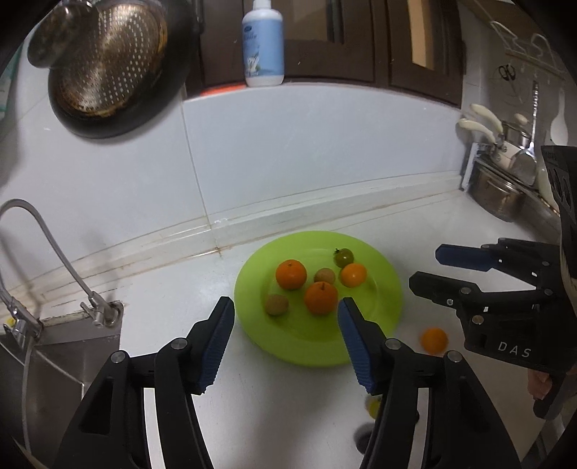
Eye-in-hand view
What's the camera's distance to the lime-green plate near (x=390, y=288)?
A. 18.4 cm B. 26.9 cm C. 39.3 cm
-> B.
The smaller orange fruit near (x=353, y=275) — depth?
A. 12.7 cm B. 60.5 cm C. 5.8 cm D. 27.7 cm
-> D.
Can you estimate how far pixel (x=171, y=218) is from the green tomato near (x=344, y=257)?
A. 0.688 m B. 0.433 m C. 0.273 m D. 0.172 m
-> C.
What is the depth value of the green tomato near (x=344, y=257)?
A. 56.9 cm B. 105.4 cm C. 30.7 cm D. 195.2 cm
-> C.
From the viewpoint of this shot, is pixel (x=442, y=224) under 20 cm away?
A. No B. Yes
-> A.
